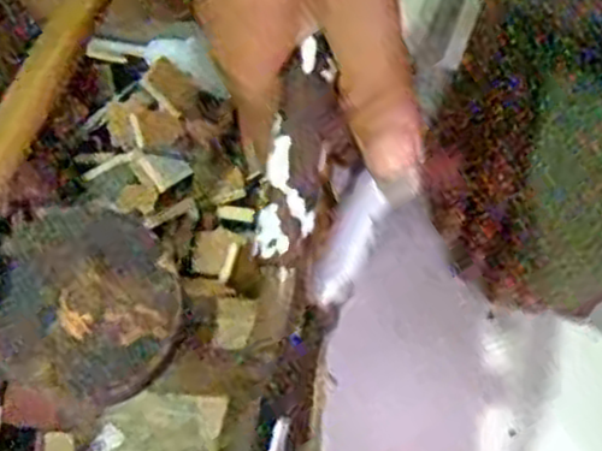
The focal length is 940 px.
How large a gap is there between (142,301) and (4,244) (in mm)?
48

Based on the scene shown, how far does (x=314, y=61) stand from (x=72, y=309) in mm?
107

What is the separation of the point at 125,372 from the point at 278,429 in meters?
0.055

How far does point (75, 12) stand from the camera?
1.156 ft

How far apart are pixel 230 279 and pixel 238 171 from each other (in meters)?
0.055

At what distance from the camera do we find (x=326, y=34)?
0.271m

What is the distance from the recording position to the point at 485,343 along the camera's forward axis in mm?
521

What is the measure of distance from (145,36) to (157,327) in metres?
0.203

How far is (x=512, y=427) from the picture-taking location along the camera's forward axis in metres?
0.509

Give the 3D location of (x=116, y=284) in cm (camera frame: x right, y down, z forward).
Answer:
(-5.8, 1.9, 29.4)

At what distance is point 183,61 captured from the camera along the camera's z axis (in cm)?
45.5

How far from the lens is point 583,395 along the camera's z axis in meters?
0.522

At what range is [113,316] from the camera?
11.44 inches

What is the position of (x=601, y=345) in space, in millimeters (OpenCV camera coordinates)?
(165, 66, 531)

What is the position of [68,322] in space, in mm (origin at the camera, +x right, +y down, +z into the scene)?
(-73, 30, 290)

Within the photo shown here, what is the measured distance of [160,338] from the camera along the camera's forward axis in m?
0.291

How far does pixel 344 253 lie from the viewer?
0.958ft

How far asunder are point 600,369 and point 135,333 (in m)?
0.323
